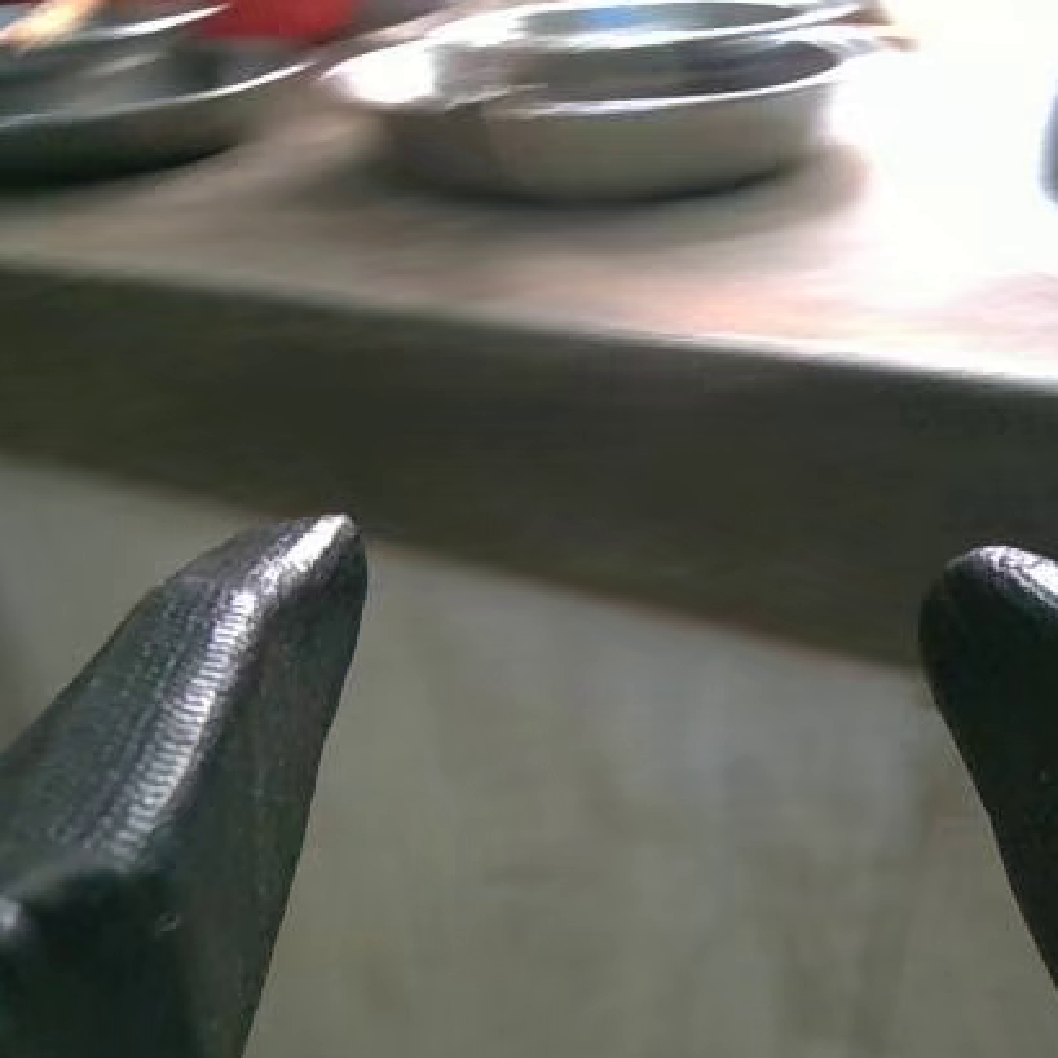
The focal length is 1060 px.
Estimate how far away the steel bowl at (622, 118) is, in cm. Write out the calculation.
Real size ≈ 14.0 cm
Opposite edges: (382, 124), (824, 113)
Apparent size = √((824 - 382)² + (124 - 113)²) = 442 px
Distance from the camera = focal length · real size / apparent size = 1060 · 14.0 / 442 = 33.6 cm
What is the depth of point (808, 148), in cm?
35.5
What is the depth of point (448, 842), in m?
0.41
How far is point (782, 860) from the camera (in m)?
0.33
